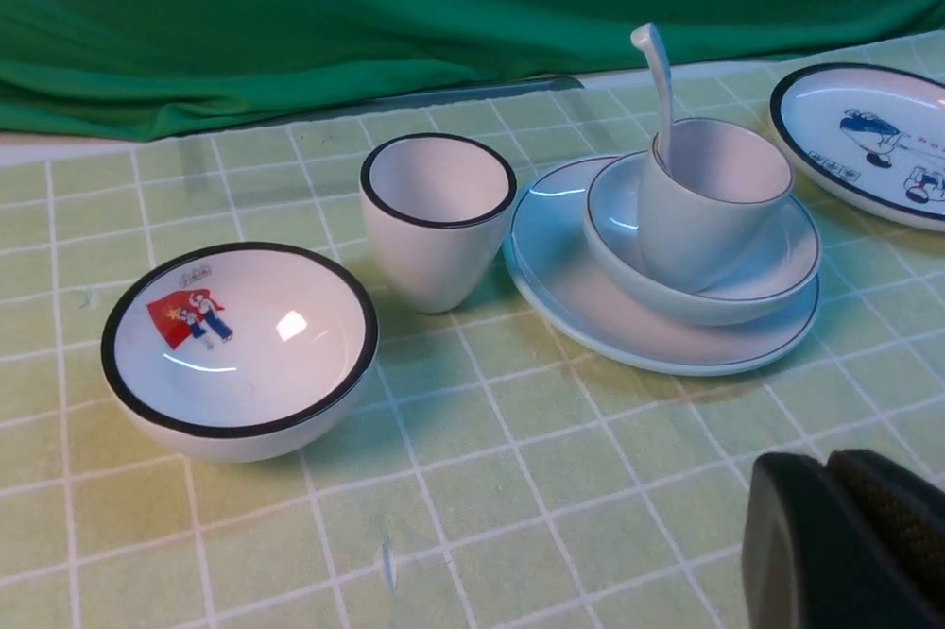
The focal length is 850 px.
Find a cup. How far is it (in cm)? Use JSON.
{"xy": [438, 181], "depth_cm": 44.3}
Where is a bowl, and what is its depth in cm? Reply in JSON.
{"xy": [240, 330], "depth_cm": 40.9}
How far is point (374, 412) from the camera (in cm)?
40.2
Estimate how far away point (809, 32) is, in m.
0.704
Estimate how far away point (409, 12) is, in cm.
57.3
